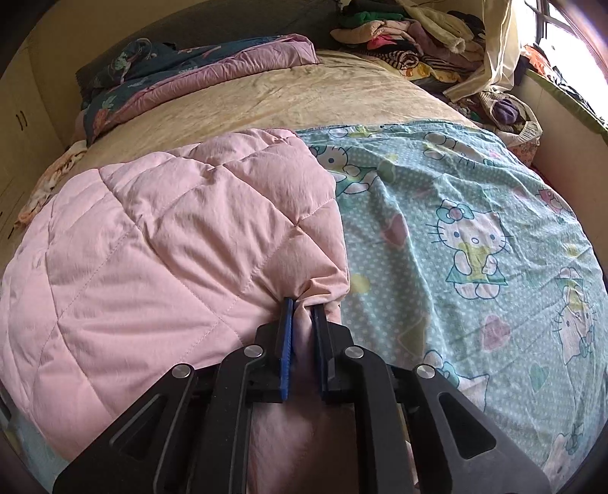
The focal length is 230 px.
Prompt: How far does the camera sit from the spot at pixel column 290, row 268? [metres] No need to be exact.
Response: Close to 0.11 m.

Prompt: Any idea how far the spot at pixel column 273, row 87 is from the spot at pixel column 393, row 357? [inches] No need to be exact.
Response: Around 27 in.

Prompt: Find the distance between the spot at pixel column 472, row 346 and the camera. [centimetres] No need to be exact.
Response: It's 12 cm away.

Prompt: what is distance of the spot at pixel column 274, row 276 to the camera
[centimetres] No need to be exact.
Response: Somewhere near 11 cm.

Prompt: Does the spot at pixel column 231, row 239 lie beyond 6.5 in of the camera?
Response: nope

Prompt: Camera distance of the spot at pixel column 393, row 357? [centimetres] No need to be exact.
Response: 13 cm from the camera.

